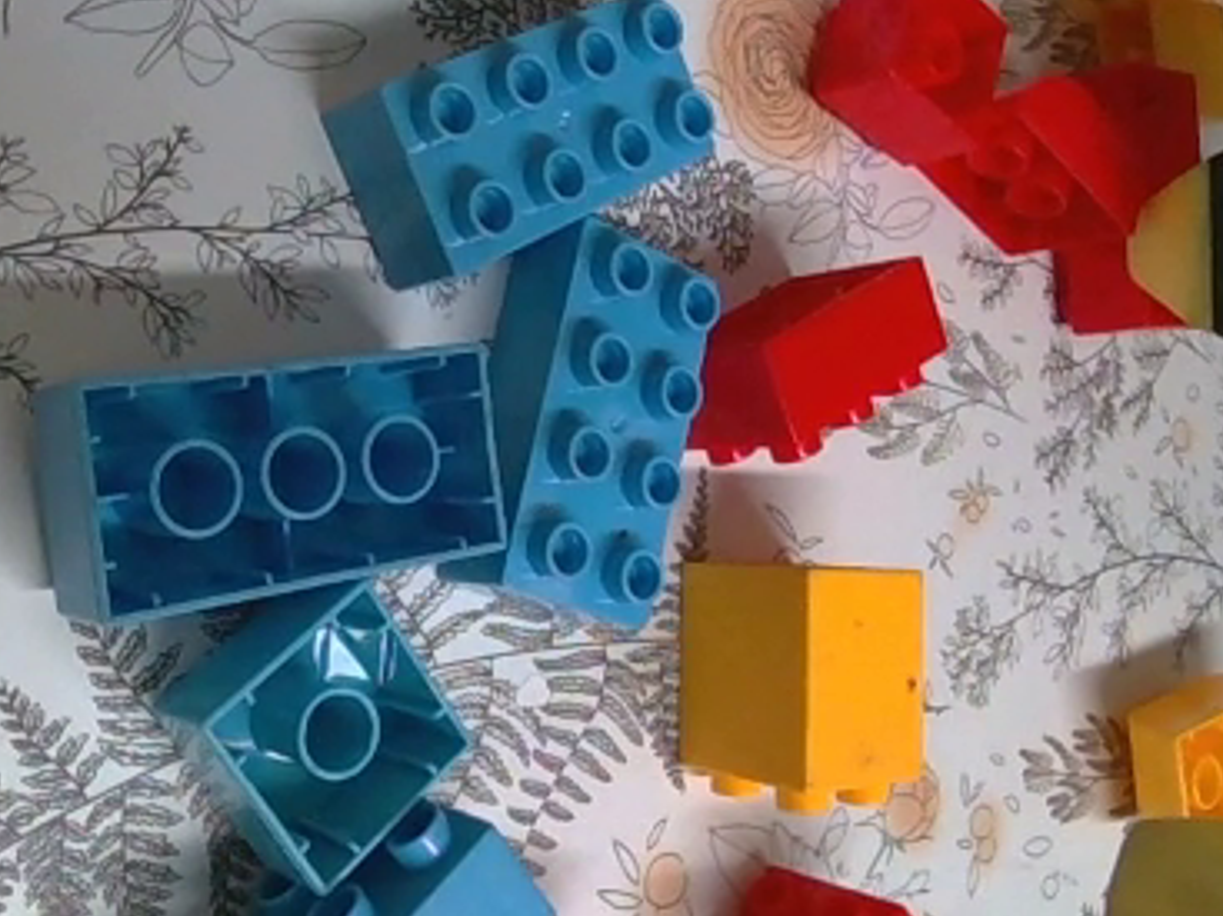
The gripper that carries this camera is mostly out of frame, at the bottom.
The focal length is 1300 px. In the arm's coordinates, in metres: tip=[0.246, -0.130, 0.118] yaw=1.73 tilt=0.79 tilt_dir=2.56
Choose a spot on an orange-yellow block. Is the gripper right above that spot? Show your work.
Orange-yellow block: at (801, 684)
Where the gripper would land: (34, 728)
Gap right in the image: about 0.122 m
Gap up in the image: about -0.001 m
Image right, in the arm's axes = (cos(yaw), sin(yaw)) = (cos(1.73), sin(1.73)) = (-0.159, 0.987)
Image up, in the arm's axes = (-sin(yaw), cos(yaw)) = (-0.987, -0.159)
Move = gap right * image right + gap up * image up = 0.122 * (-0.159, 0.987) + (-0.001) * (-0.987, -0.159) = (-0.018, 0.121) m
New position = tip + move = (0.246, -0.130) + (-0.018, 0.121) = (0.228, -0.009) m
Length of the move = sqrt((-0.018)^2 + 0.121^2) = 0.122 m
Lined up (within 0.02 m)? 0.122 >= 0.02, so no
